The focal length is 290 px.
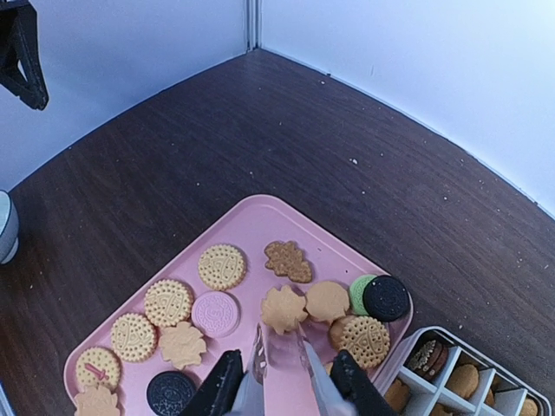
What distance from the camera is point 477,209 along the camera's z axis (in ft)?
1.17

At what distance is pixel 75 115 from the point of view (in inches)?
16.17

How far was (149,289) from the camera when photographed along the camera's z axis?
0.847ft

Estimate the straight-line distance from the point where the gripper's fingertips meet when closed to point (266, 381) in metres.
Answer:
0.17

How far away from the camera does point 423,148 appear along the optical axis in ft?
1.39

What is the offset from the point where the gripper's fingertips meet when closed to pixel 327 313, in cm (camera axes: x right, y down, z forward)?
(3.9, 4.3, 16.0)

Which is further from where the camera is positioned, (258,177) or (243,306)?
(258,177)

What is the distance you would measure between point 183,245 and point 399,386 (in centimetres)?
25.3

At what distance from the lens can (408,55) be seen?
0.43 m

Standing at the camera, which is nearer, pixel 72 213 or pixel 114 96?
pixel 72 213

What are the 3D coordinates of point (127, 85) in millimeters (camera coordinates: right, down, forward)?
(-290, -226, 468)

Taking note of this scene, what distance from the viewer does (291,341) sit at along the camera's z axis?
246 mm

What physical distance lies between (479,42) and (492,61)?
0.118 ft

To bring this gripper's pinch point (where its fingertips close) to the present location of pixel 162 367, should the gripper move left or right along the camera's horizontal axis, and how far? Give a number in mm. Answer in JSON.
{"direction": "left", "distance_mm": 110}

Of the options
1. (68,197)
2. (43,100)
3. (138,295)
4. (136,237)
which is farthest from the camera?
(68,197)

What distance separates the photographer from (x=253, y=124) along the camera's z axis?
1.418 feet

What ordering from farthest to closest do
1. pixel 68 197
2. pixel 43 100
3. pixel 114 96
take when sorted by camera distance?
1. pixel 114 96
2. pixel 68 197
3. pixel 43 100

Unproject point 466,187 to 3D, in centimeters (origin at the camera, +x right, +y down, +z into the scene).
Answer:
(27.5, -2.7, 37.9)

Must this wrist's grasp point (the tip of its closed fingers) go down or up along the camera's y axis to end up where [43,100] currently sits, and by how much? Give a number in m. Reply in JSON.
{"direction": "up", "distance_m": 0.132}

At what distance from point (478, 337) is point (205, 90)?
55.3cm

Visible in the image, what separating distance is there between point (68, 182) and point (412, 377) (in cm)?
47.4

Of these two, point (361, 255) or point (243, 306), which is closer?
point (243, 306)

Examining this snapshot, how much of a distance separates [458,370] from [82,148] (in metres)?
0.57

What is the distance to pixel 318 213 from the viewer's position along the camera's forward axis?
339 mm

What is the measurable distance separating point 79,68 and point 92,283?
0.36 m

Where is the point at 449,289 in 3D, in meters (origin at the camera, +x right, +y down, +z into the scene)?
(0.188, 0.094, 0.284)

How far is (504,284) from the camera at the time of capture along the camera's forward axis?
0.29m
